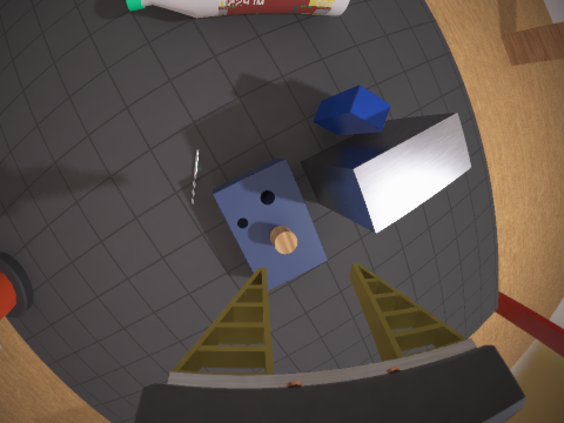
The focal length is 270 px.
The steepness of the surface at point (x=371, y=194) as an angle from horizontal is 0°.
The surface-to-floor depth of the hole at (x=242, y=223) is 19 mm.
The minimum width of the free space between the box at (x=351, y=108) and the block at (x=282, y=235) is 53 mm.
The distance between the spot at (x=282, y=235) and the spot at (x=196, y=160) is 109 mm.
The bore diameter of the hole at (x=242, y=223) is 10 mm.
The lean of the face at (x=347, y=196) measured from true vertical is 0°.
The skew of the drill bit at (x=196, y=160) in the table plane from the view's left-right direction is 81°.
